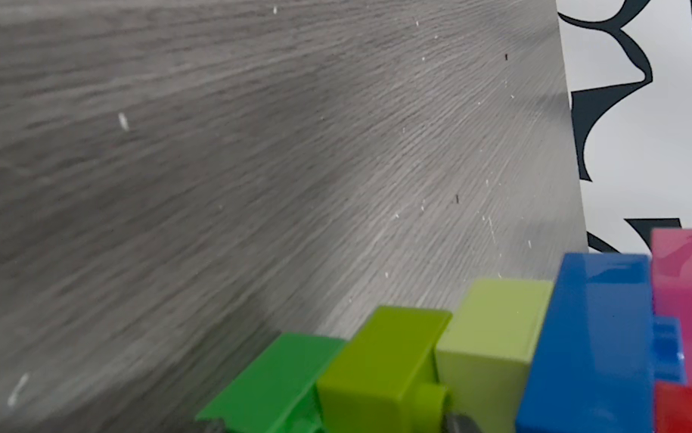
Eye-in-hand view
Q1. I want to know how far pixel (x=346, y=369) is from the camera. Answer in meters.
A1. 0.092

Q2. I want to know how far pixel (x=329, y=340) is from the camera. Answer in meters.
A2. 0.102

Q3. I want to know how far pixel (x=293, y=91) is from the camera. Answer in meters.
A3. 0.112

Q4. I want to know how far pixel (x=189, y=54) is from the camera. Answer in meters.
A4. 0.085

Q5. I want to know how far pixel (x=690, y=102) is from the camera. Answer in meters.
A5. 0.577

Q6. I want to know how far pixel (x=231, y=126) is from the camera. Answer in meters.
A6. 0.094

